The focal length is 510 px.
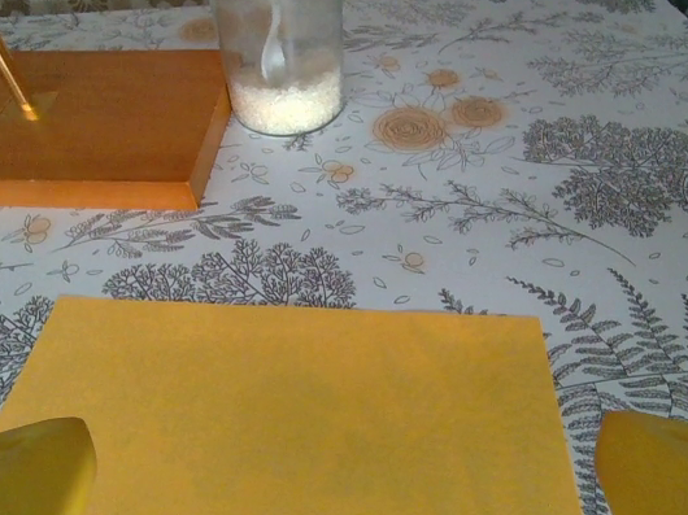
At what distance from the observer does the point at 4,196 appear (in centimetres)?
24.0

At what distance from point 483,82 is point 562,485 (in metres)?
0.232

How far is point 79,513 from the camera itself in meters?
0.090

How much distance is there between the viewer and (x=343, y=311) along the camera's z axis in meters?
0.203

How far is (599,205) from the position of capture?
23.9 cm

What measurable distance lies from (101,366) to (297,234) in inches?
3.78

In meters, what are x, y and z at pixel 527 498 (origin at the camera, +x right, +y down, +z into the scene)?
(0.057, 0.075, 0.158)

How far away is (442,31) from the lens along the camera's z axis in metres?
0.349

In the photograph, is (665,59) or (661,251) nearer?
(661,251)

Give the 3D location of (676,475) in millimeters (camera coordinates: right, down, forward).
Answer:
(48, 32, 74)

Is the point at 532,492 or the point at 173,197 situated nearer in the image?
the point at 532,492

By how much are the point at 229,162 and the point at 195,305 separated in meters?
0.088

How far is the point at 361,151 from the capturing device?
0.876ft

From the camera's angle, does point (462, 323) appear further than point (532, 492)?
Yes

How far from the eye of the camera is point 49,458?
0.081m

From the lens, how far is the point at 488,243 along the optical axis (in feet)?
0.737

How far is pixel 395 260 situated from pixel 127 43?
0.262m
